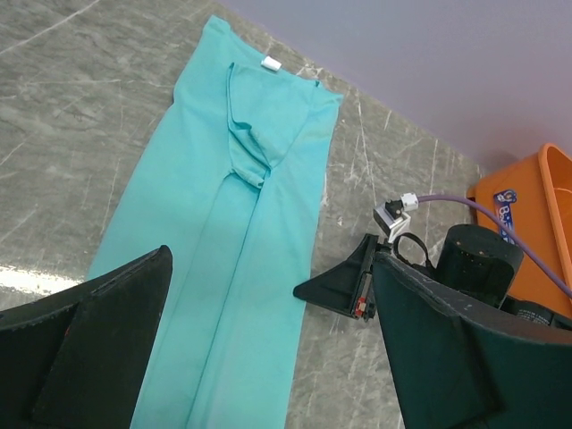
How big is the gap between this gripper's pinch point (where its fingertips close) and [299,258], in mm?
320

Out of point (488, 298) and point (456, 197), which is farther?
point (456, 197)

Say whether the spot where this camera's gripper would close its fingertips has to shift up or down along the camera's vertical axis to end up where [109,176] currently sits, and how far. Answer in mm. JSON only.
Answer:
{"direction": "up", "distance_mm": 60}

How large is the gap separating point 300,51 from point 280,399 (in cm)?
53.9

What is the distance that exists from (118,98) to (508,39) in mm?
589

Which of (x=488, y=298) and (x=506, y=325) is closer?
(x=506, y=325)

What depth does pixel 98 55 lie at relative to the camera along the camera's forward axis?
1.320 feet

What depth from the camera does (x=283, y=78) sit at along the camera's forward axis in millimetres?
552

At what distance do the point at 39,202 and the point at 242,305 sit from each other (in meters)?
0.23

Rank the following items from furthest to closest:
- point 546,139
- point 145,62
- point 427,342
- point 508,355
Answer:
point 546,139
point 145,62
point 427,342
point 508,355

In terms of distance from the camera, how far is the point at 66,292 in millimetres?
97

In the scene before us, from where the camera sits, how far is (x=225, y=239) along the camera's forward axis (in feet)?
1.38

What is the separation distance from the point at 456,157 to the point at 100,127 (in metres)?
0.73

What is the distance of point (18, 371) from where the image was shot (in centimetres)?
6.6

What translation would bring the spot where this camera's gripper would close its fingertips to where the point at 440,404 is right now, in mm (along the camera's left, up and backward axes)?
(-44, -28, 65)

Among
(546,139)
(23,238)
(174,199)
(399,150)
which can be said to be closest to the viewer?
(23,238)

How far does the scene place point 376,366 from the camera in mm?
491

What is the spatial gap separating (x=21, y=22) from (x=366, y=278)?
467 mm

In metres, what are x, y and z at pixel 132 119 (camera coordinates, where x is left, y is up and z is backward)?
(0.176, 0.113, -0.402)

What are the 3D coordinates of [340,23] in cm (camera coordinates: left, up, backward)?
(-8.8, 30.8, -55.3)

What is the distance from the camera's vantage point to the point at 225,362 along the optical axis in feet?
1.24

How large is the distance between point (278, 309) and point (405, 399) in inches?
13.03

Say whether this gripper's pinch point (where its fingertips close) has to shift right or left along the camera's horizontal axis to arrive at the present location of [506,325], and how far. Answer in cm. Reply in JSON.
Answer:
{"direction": "right", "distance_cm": 5.3}

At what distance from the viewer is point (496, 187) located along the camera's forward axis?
0.71 meters

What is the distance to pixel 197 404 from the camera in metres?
0.35

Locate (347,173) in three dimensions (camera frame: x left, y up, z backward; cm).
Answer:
(-10.3, 7.1, -57.8)

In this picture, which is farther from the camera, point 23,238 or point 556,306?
point 556,306
